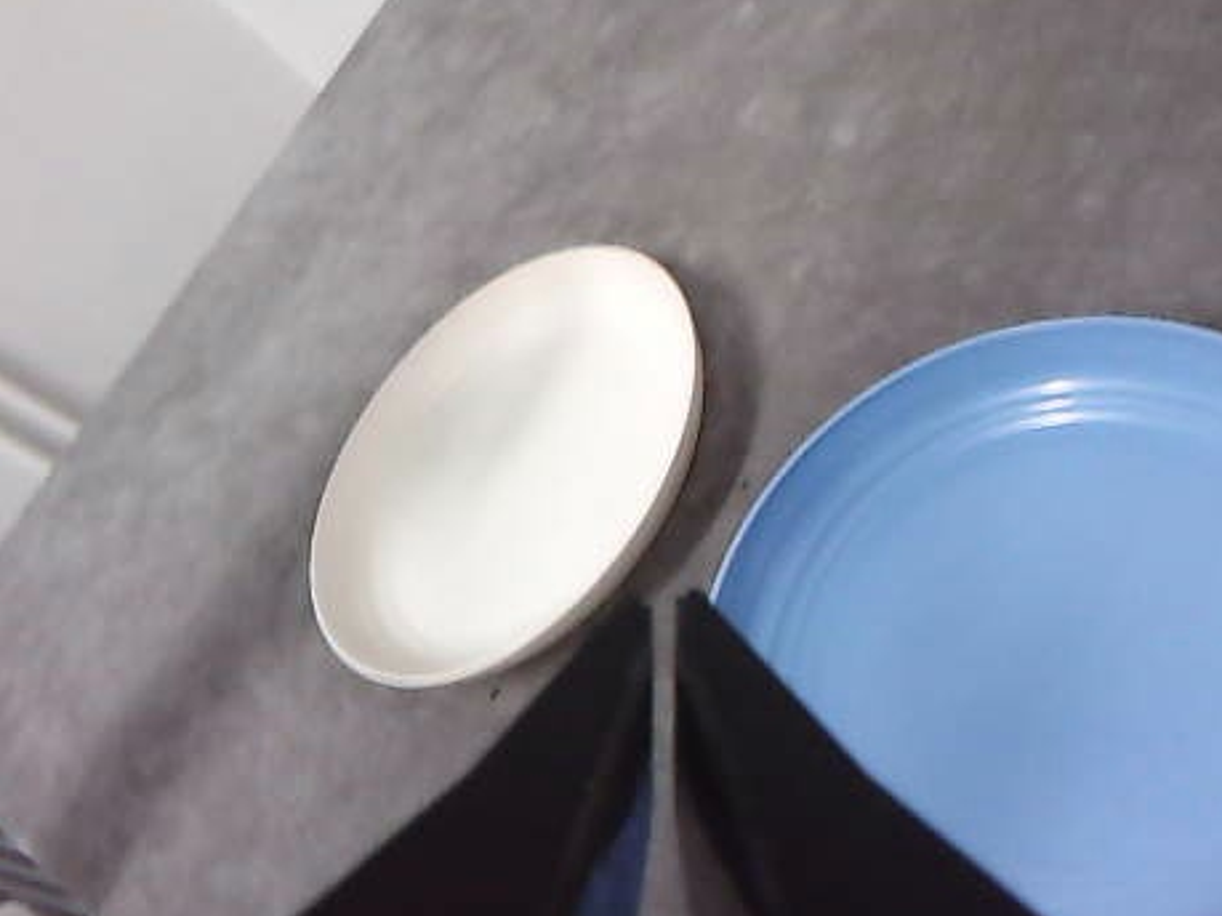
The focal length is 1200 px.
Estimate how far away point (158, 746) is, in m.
0.551
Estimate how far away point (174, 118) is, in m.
1.475
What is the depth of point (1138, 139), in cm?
41.3
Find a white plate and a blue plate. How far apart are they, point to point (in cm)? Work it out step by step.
White plate: at (509, 469), depth ≈ 51.3 cm
Blue plate: at (1100, 576), depth ≈ 32.9 cm
Difference across the image ≈ 18.4 cm
Depth difference = 51.3 - 32.9 = 18.4 cm
Distance = sqrt(difference across the image^2 + depth difference^2) = sqrt(18.4^2 + 18.4^2) = 26.0 cm
